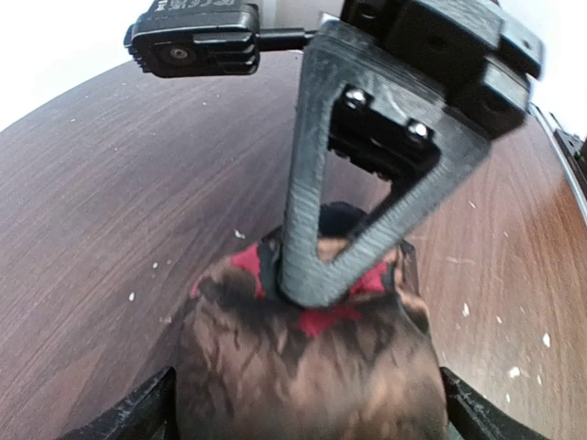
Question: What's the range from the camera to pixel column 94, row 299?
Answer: 13.2cm

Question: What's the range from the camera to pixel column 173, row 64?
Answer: 10.8cm

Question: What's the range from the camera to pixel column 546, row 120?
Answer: 34.7cm

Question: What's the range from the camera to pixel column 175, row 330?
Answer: 12.6cm

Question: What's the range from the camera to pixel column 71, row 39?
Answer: 36.0cm

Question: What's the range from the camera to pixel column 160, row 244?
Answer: 16.0cm

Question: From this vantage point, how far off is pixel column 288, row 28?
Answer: 10.5cm

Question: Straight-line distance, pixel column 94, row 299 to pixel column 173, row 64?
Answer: 12.0cm

